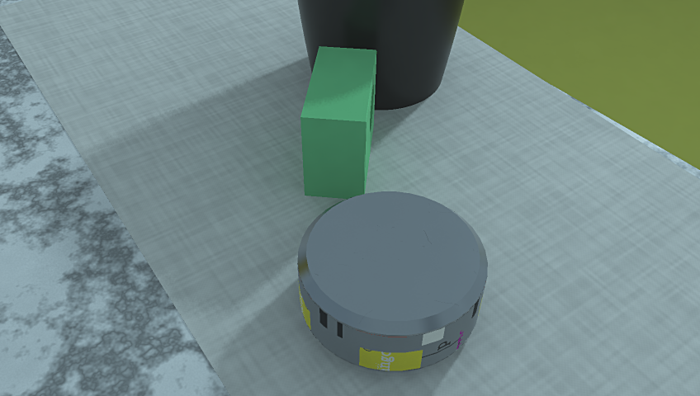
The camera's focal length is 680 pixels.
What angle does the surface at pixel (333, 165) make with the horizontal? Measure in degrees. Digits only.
90
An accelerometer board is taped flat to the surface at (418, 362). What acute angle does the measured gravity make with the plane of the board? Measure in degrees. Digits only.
0
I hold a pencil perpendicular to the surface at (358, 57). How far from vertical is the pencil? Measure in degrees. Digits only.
0
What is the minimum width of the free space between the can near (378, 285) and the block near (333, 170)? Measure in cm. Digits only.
2.7
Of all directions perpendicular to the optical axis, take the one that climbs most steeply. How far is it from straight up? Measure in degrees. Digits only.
44
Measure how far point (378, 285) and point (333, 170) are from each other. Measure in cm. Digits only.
9.4
